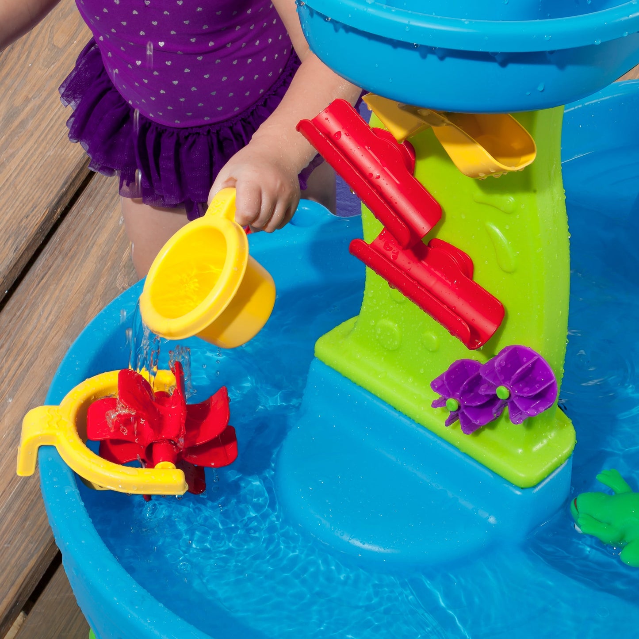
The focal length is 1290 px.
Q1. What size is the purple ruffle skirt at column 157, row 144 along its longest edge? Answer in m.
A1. 0.288 m

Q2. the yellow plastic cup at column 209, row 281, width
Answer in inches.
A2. 4.3 in

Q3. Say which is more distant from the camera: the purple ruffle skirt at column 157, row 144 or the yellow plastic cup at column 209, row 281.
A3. the purple ruffle skirt

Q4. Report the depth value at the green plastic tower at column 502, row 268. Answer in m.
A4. 1.036 m

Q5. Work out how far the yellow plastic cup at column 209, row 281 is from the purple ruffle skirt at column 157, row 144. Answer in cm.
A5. 40.8 cm

